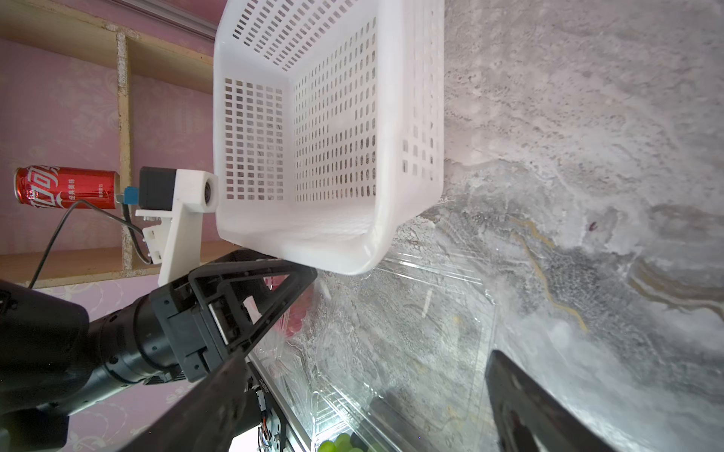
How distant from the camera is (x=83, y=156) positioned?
539mm

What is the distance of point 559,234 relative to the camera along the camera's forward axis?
15.1 centimetres

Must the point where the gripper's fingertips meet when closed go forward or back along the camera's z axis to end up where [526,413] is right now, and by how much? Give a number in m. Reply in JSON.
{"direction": "back", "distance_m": 0.027}

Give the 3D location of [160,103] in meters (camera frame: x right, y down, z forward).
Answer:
(-0.485, -0.265, 0.608)

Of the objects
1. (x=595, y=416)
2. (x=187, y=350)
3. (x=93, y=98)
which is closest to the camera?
(x=595, y=416)

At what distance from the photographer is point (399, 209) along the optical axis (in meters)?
0.12

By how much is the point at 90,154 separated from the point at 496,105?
2.538 feet

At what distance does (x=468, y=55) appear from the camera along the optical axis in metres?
0.19

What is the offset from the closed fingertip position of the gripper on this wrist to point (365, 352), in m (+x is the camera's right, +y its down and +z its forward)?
(0.003, 0.087, 0.192)

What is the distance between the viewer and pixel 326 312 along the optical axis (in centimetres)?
34.6

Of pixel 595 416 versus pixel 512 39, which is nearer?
pixel 595 416

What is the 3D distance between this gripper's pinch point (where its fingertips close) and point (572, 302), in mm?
132

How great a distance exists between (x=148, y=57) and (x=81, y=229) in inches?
14.64

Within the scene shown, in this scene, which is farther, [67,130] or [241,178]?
[67,130]

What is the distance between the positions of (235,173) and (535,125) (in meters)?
0.36

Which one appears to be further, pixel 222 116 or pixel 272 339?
pixel 272 339

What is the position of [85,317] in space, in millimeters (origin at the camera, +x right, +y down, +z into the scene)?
(-195, 63, 178)

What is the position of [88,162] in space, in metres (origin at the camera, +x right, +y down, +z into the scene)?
(-0.588, -0.119, 0.545)

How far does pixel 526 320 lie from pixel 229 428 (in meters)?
0.17

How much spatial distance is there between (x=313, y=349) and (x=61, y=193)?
46.7 cm

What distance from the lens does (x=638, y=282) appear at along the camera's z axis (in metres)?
0.13

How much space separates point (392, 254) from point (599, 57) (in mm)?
188

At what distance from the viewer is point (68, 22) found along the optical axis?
394 mm

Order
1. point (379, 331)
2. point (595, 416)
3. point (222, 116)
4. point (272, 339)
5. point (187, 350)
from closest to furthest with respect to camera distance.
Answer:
point (595, 416) → point (187, 350) → point (379, 331) → point (222, 116) → point (272, 339)

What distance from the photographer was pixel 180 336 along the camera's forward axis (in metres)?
0.17

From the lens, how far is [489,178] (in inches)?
7.12

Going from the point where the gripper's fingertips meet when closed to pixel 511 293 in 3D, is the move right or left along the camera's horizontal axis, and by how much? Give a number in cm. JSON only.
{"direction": "right", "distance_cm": 10.0}
